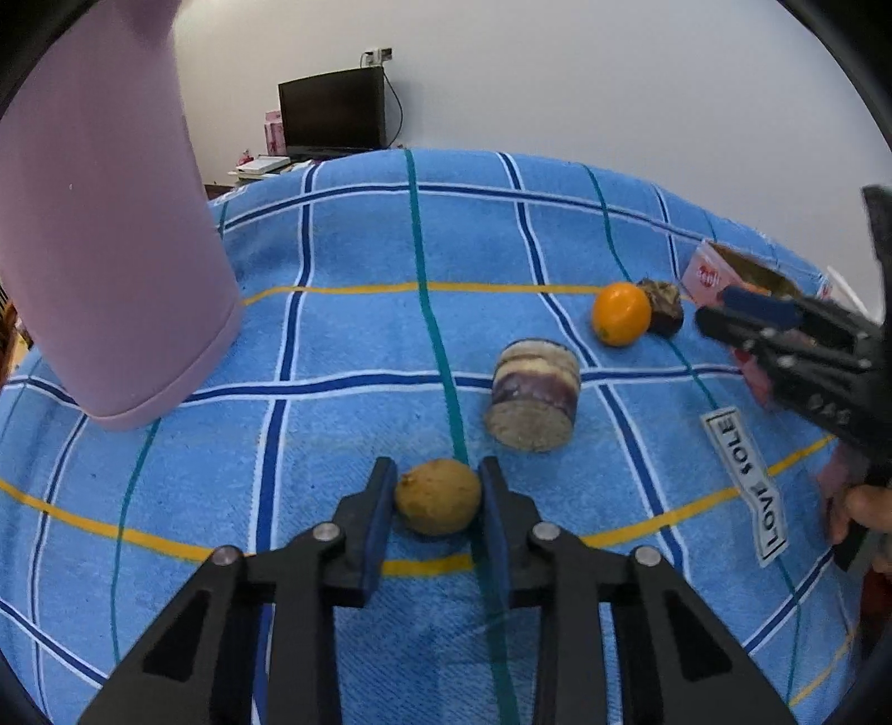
If the small brown fruit at x=438, y=495 tows the orange at x=620, y=313 behind it, which way is the pair heading in the image, right or left? Format: JSON
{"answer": "left"}

In image pixels, stepping by dx = x of the orange at x=620, y=313 minus x of the small brown fruit at x=438, y=495 moves you which way, right or left? Format: JSON
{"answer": "right"}

If this photo were converted to a disparity image with closer points shown lighter, which would be lighter, the orange at x=620, y=313 or the small brown fruit at x=438, y=495? Format: JSON
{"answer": "the small brown fruit"}

